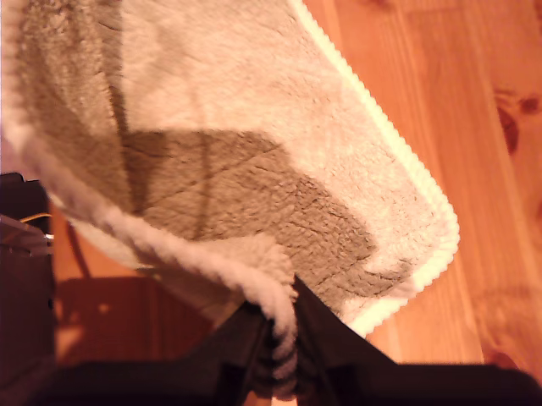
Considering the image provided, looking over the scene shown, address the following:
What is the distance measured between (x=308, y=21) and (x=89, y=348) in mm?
224

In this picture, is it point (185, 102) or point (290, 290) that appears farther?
point (185, 102)

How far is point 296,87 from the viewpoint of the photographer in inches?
9.03

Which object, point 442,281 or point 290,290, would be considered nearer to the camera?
point 290,290

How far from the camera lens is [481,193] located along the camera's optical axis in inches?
9.35

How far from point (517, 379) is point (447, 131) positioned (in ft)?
0.701

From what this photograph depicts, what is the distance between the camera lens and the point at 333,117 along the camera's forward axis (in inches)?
8.98

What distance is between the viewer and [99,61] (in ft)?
0.705

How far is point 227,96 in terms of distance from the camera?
0.741 feet

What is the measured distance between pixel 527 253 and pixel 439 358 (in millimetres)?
84

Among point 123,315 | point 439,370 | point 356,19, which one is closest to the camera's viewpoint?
point 439,370

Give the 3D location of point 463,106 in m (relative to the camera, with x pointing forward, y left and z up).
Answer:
(0.247, -0.120, 0.062)

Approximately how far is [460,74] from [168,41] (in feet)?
0.606

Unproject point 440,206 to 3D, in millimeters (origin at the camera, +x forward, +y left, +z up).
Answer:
(223, -95, -2)

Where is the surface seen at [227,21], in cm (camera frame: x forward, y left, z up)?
(23.4, 2.9, 11.0)

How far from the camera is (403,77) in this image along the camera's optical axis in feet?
0.809

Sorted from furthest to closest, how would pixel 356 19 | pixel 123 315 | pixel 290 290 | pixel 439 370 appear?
pixel 356 19
pixel 123 315
pixel 290 290
pixel 439 370

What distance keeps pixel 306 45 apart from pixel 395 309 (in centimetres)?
16.3

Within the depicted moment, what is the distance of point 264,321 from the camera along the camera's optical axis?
3.80 inches

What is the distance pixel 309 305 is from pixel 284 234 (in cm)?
10.8

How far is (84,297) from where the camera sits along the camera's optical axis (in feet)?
0.669

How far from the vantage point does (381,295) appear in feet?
0.675
